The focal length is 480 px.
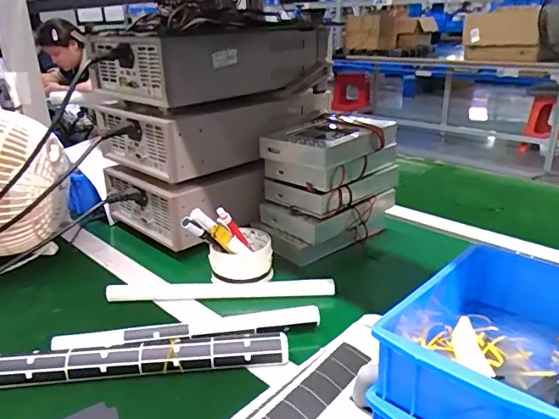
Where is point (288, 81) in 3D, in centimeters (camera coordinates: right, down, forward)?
(1.5, -20.9, 78.1)

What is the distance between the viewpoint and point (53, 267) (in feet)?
2.29

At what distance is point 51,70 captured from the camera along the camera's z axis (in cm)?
236.8

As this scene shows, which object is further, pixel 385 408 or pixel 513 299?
pixel 513 299

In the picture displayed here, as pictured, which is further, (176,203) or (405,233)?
(405,233)

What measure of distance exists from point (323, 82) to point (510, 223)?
1.351 ft

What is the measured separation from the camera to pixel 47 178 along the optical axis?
0.66 meters

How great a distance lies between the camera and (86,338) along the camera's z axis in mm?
503

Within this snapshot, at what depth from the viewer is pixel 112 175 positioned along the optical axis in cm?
79.5

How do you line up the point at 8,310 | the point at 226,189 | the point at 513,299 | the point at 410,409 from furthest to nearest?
the point at 226,189 → the point at 8,310 → the point at 513,299 → the point at 410,409

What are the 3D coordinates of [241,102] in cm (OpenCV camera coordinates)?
(-6.0, -16.7, 73.7)

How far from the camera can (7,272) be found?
685 millimetres

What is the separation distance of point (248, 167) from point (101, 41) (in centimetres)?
29.2

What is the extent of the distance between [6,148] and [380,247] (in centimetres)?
58.4

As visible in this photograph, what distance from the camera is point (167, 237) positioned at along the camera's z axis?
72.7 cm

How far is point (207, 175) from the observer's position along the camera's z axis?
28.32 inches

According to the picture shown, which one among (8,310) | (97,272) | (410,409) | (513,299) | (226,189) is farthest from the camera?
(226,189)

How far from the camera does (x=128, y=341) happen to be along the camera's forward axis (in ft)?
1.68

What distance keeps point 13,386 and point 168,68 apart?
1.329ft

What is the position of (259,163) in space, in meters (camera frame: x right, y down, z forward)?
(-0.032, -0.074, 0.766)

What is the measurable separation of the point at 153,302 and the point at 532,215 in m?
0.67

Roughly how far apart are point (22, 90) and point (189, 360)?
53.5cm

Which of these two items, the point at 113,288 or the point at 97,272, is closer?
the point at 113,288
